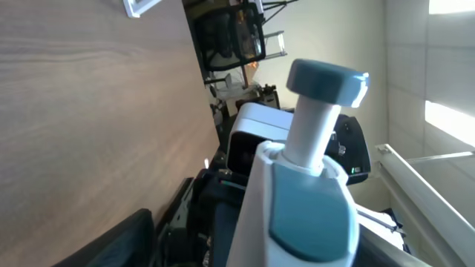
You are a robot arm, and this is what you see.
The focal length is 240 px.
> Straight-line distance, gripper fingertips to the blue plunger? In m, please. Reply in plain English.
0.069 m, roughly.
